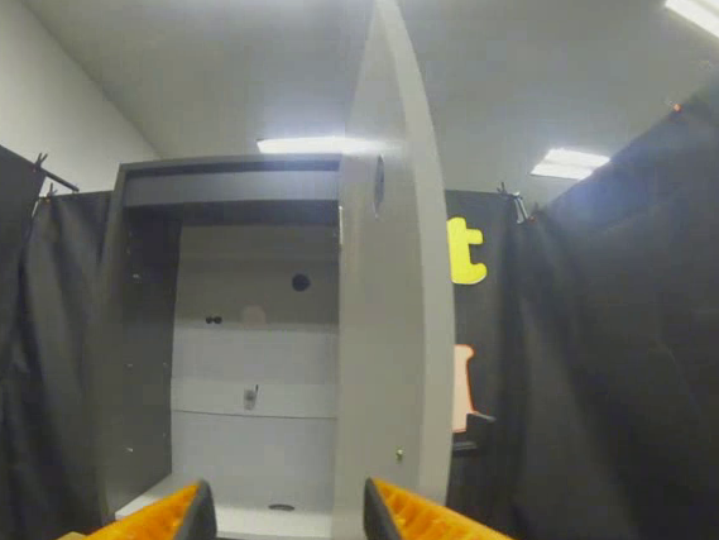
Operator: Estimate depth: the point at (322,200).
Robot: 60.5 cm
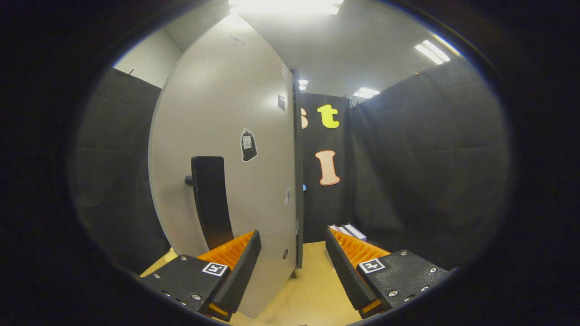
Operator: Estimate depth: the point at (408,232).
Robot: 65.3 cm
